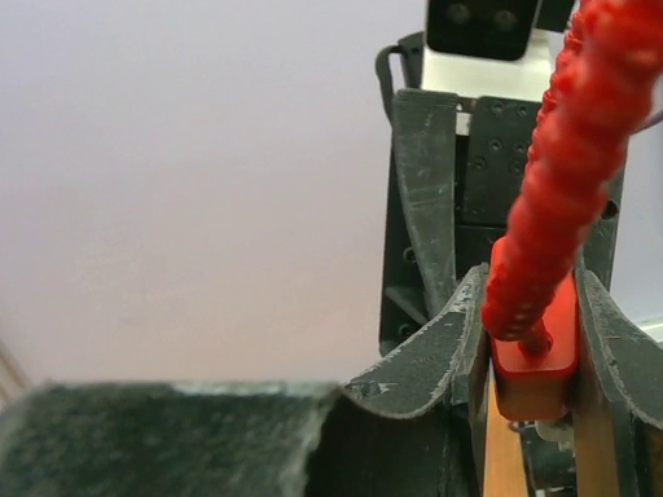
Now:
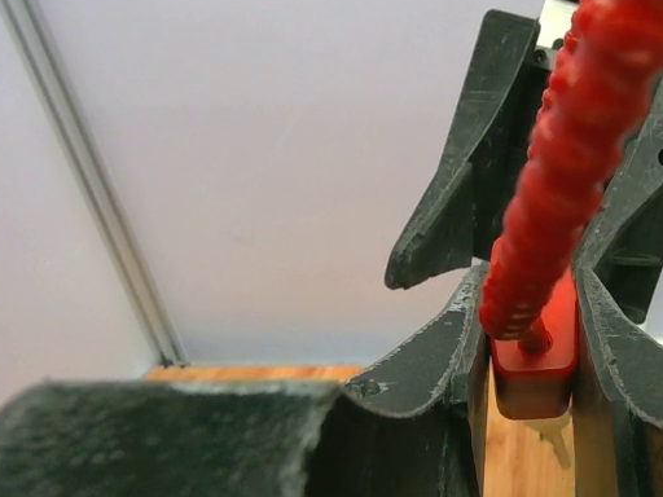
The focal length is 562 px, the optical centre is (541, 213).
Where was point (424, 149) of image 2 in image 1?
[318, 192]
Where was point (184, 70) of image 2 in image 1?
[31, 150]
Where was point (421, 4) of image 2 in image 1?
[288, 46]
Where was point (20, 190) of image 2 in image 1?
out of view
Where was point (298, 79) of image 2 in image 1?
[167, 141]
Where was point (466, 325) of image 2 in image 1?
on the gripper
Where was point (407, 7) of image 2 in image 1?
[273, 51]
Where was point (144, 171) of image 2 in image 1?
[0, 267]
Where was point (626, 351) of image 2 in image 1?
on the gripper
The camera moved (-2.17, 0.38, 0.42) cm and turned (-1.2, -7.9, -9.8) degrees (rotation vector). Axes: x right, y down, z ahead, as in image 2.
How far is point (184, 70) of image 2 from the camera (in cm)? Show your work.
Match in image 1: (31, 150)
Lens distortion: too large to triangulate
Depth by eye ≈ 77.0 cm
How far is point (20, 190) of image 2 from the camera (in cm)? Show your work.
Match in image 1: out of view, so can't triangulate
Depth by eye ≈ 73.7 cm
